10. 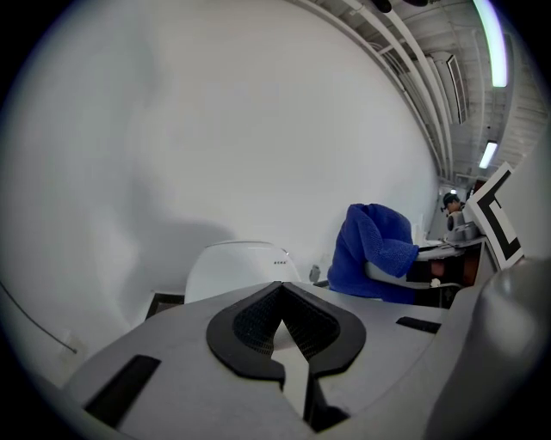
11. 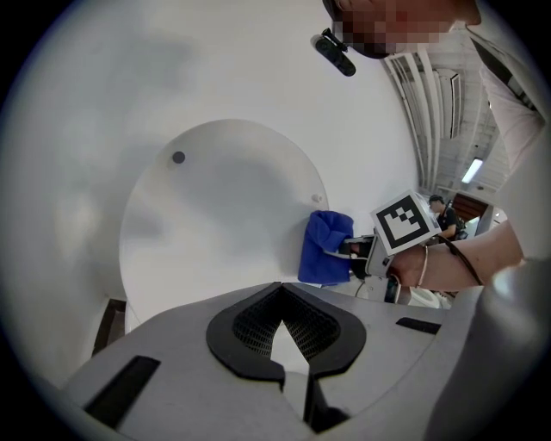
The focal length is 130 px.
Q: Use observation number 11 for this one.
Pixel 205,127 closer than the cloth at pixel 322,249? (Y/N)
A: Y
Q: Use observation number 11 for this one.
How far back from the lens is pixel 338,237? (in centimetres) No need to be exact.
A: 21 cm
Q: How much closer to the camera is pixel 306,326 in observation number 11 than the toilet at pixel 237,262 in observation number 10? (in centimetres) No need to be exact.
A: 34 cm
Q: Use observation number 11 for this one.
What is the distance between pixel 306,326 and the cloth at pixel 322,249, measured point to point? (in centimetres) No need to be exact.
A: 18 cm
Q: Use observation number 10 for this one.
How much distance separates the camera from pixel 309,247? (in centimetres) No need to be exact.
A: 94 cm
